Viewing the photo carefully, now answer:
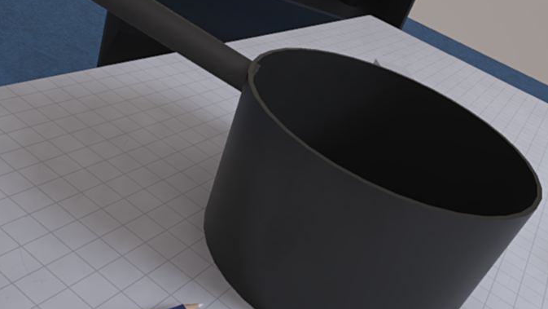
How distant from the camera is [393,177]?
47.0cm

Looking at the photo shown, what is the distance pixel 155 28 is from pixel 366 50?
1.954 ft

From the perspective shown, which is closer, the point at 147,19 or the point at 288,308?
the point at 288,308

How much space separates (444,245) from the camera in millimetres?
284

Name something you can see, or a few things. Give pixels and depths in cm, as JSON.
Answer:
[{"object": "pot", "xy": [318, 214], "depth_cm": 28.7}]

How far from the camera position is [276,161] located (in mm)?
296

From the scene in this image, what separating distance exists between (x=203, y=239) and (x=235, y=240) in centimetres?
4.6

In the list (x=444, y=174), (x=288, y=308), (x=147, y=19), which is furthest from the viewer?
(x=444, y=174)

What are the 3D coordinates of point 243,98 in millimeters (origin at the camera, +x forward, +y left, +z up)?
(334, 19, 34)

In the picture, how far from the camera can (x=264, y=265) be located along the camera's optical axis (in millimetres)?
319

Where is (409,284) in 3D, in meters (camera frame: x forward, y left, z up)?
(0.298, -0.074, -0.071)

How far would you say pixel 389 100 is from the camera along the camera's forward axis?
1.477 feet

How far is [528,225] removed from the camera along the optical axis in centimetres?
55.4

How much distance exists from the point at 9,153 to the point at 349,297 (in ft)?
0.83

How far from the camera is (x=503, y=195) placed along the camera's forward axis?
1.249ft

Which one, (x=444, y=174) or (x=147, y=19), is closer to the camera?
(x=147, y=19)

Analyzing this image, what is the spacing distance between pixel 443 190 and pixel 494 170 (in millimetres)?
52

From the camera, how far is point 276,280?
0.32m
